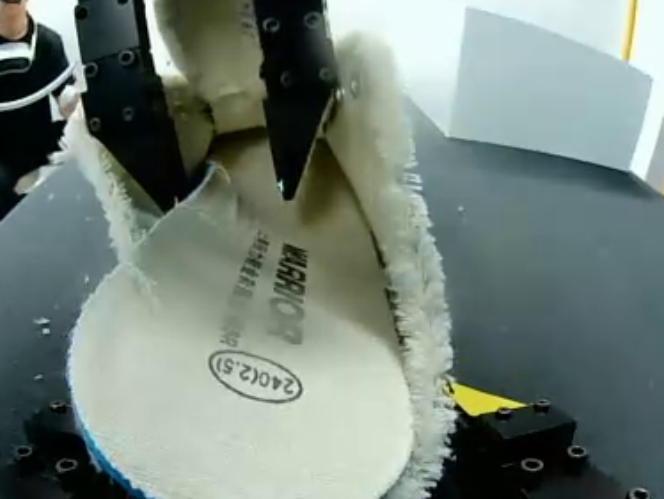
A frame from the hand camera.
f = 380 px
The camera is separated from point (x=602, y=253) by 21.3 centimeters.
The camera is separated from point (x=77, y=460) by 5.6 centimeters.
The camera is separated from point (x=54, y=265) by 15.9 centimeters.
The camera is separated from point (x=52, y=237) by 17.9 centimeters.
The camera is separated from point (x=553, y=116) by 35.2 centimeters.
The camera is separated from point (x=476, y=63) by 32.3 centimeters.
